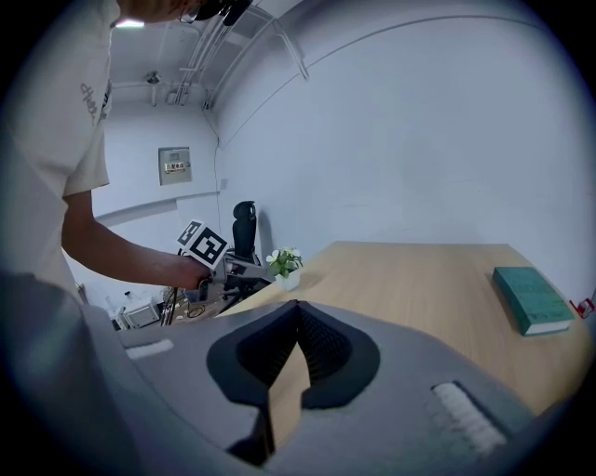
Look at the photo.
Operator: The spot at pixel (181, 144) and the plant at (283, 266): distance in meters?
Robot: About 2.3m.
Operator: Is the spot at pixel (311, 193) set back farther from the camera than the plant at (283, 266)? Answer yes or no.
Robot: Yes.
Operator: Report the depth value at the spot at pixel (212, 201). [meters]
Robot: About 1.8m.
Operator: Say the depth of the spot at pixel (216, 308). [meters]
Robot: About 1.4m.
Operator: How far off is the spot at pixel (223, 170) from whoever took this picture in meters?
Robot: About 1.8m.
